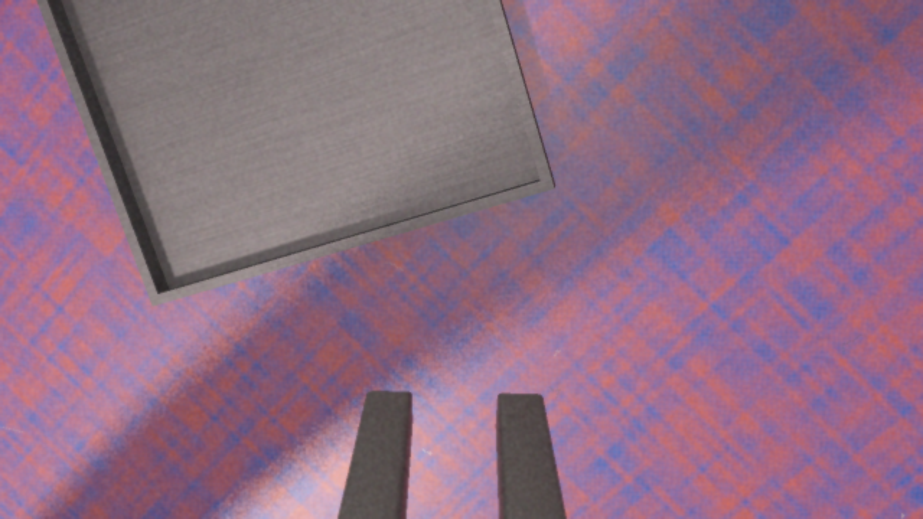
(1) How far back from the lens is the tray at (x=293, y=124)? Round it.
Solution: 32 centimetres.
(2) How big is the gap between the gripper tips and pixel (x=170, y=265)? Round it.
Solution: 25 centimetres.
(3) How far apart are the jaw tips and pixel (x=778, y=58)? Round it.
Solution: 22 centimetres.
